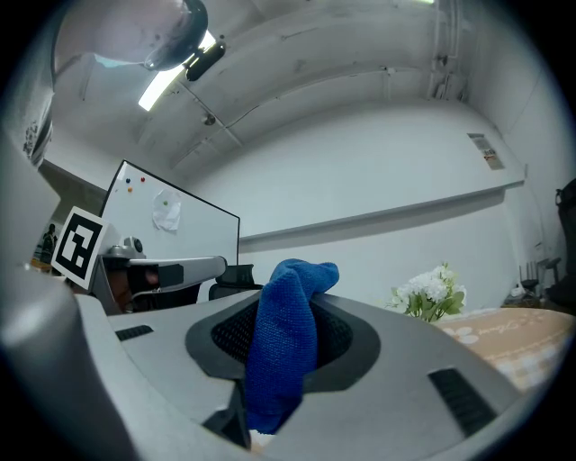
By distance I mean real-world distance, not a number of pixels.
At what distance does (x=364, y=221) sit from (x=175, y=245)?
1.440 meters

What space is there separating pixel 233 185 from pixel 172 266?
1783 millimetres

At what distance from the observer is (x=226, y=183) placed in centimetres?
178.5

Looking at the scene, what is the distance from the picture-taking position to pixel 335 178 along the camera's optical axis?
44.86 inches

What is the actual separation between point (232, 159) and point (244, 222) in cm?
117.2

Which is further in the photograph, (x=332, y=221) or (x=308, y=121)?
(x=308, y=121)

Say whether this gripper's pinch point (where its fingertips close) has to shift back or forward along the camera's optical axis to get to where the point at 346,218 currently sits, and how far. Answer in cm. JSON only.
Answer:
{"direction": "forward", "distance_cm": 92.7}

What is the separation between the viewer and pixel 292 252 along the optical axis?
127.3 cm

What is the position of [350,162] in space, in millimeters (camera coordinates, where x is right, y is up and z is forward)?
(580, 573, 1116)

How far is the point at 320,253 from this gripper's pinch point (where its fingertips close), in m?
1.113

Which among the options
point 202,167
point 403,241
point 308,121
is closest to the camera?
point 403,241

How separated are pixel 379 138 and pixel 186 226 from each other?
185.3 centimetres

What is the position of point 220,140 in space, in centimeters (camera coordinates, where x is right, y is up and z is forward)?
(-106.2, 132.7, 181.4)

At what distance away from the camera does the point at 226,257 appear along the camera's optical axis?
1.153 meters

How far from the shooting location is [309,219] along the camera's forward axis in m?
1.137

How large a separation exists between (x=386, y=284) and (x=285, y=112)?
222.3 cm

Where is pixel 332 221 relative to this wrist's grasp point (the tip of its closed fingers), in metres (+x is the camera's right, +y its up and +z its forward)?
(0.377, 0.085, 0.972)

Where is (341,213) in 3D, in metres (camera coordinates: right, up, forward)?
(0.431, 0.088, 1.033)

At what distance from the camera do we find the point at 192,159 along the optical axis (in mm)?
2093

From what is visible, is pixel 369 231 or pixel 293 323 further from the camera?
pixel 369 231

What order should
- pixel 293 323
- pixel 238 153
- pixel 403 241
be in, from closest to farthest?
pixel 293 323 < pixel 403 241 < pixel 238 153

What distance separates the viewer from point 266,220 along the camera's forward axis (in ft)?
4.318

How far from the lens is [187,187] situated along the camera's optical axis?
2.419 m

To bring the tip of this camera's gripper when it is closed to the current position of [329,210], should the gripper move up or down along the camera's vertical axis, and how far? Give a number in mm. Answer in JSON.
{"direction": "up", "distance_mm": 174}

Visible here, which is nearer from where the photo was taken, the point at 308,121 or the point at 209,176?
the point at 308,121

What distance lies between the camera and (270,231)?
49.76 inches

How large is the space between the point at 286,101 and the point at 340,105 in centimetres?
70.9
